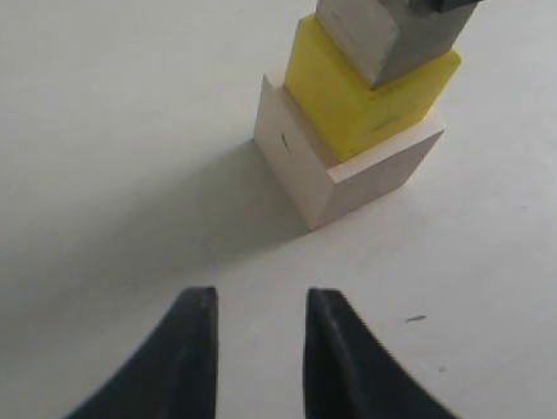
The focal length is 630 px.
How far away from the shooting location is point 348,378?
9.2 centimetres

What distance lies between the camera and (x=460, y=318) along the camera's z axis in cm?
40.7

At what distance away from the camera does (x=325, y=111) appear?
334 millimetres

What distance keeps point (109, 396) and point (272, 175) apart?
35.6cm

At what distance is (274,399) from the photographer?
37.6cm

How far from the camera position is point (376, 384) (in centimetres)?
8.5

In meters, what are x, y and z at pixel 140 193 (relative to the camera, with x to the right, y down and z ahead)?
(-0.092, -0.011, 0.418)

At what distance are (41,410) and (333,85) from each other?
0.240m

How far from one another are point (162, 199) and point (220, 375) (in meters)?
0.119

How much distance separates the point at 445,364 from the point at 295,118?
175 mm

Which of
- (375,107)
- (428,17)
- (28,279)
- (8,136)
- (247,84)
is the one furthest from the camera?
(247,84)

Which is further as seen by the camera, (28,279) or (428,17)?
(28,279)

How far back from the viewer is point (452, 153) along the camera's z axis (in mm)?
456

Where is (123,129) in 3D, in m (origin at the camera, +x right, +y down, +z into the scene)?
(-0.108, -0.056, 0.436)

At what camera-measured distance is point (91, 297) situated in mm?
387

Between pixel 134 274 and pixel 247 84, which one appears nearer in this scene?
pixel 134 274

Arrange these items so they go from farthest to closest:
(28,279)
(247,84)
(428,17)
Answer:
(247,84) > (28,279) > (428,17)

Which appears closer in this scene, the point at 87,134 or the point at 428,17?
the point at 428,17

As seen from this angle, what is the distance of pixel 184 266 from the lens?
1.316 feet

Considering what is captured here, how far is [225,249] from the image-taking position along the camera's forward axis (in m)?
0.408

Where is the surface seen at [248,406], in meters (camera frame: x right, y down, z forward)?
(-0.018, 0.113, 0.373)

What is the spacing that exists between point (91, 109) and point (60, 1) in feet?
0.334

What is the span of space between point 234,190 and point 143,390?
0.346 metres
